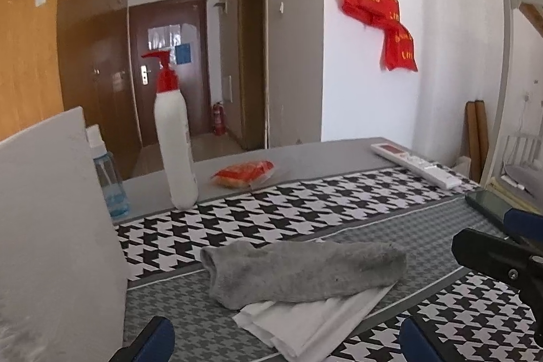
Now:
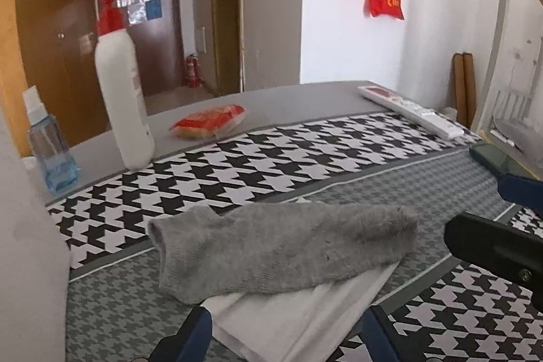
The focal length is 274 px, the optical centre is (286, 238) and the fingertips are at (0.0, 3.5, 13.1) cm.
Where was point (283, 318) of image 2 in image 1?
[302, 319]
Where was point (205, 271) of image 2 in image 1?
[245, 287]
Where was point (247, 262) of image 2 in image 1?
[277, 281]
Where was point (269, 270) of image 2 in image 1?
[293, 287]
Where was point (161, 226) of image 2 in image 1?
[212, 253]
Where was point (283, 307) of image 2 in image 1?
[303, 312]
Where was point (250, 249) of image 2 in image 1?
[279, 273]
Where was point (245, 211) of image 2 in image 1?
[276, 247]
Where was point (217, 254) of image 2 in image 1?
[255, 275]
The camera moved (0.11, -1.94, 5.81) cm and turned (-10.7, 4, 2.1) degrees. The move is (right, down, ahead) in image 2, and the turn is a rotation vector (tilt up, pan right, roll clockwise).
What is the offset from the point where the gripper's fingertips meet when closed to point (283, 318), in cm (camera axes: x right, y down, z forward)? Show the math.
In image 1: (302, 319)
Lens distortion: small
With the camera's turn undone = (302, 319) rotated by (10.7, -4, -2.1) degrees = (284, 265)
Disparity in y = 265 - 318 = -53 px
Pixels from centre = 265 - 238 = 27 px
Depth = (focal length * move down - pixels from centre * move ahead) / disparity = (274 * (-1.94) - 27 * 5.81) / (-53) = (-531.56 - 156.87) / (-53) = -688.43 / (-53) = 13.0 cm
Right of the camera = (x - centre x) * depth / focal length = (283 - 286) * 13.0 / 274 = -0.1 cm
Down from the camera = (y - centre y) * depth / focal length = (318 - 238) * 13.0 / 274 = 3.8 cm
From the fingertips = (right, down, depth) - fingertips = (-0.1, 3.8, 13.0) - (0.0, 3.5, 13.1) = (-0.1, 0.3, -0.1) cm
Between the fingers? yes
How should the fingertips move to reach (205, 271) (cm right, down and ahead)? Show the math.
In image 1: (245, 287)
Lens distortion: small
With the camera's turn undone = (245, 287) rotated by (10.7, -4, -2.1) degrees = (227, 237)
Disparity in y = 237 - 271 = -34 px
Pixels from centre = 237 - 238 = -1 px
Depth = (focal length * move down - pixels from centre * move ahead) / disparity = (274 * (-1.94) - (-1) * 5.81) / (-34) = (-531.56 - (-5.81)) / (-34) = -525.75 / (-34) = 15.5 cm
Right of the camera ~ -4.8 cm
Down from the camera ~ 2.0 cm
From the fingertips = (right, down, depth) - fingertips = (-4.8, 2.0, 15.5) - (0.0, 3.5, 13.1) = (-4.8, -1.5, 2.4) cm
Between the fingers? no
